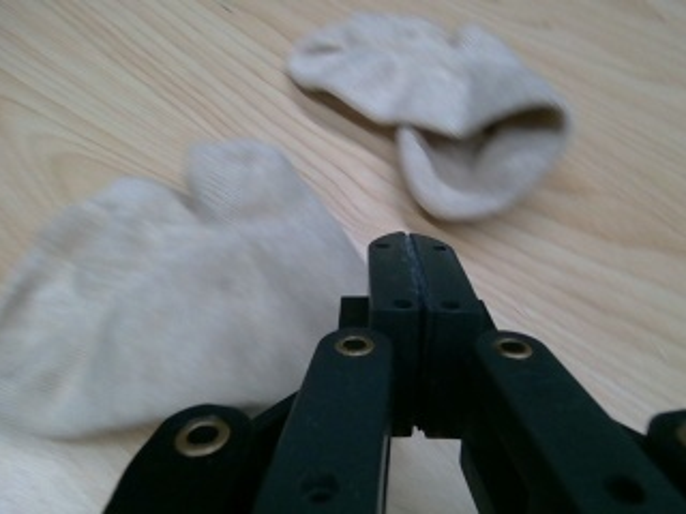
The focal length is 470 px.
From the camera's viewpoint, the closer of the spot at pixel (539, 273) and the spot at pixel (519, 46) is the spot at pixel (539, 273).
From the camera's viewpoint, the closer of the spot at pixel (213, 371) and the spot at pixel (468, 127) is the spot at pixel (213, 371).
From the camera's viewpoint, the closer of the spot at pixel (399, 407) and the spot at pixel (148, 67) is the spot at pixel (399, 407).
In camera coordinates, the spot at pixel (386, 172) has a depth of 18 centimetres.
